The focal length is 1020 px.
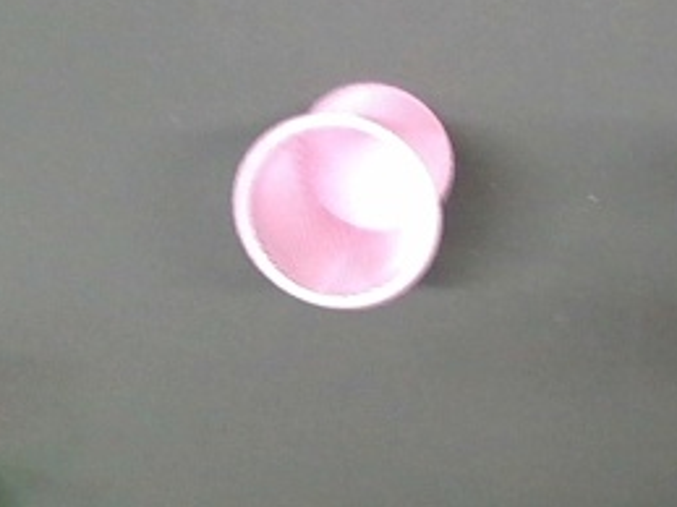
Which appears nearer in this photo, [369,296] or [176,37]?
[369,296]

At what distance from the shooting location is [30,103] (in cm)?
57.8

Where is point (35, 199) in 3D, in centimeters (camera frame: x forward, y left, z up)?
(59.7, 16.3, 3.0)

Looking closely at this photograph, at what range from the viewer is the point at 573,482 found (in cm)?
58.8

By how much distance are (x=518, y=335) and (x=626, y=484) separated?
114 millimetres

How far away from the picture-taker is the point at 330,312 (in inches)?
22.95

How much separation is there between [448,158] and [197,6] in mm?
151

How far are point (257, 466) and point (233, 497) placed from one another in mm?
27

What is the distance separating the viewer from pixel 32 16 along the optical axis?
0.560 m

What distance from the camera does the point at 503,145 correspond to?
20.80 inches

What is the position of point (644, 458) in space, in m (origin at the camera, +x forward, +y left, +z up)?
(0.573, -0.177, -0.120)

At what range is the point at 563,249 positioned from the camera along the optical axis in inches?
21.28

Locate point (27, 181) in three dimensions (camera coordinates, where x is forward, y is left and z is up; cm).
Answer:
(59.4, 16.6, 4.0)

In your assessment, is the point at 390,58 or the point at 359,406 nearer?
the point at 390,58

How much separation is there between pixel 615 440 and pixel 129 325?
0.938 feet

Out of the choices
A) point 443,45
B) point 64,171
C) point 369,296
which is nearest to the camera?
point 369,296

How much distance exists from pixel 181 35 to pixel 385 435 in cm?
25.1

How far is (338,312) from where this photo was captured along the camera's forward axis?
0.582m

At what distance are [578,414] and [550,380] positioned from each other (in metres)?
0.027

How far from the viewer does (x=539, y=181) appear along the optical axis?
0.531 meters

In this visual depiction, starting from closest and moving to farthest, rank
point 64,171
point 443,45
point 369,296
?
point 369,296 < point 443,45 < point 64,171

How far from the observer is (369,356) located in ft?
1.927

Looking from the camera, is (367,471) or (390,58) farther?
(367,471)
